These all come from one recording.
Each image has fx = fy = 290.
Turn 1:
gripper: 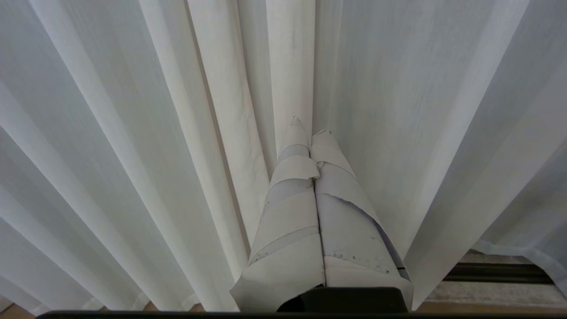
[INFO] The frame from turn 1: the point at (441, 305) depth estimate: 87.9 centimetres.
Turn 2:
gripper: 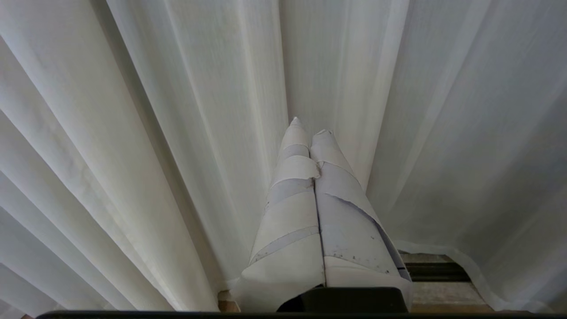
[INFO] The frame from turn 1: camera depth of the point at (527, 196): 75.9 centimetres.
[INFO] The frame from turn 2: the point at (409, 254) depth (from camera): 93.3 centimetres.
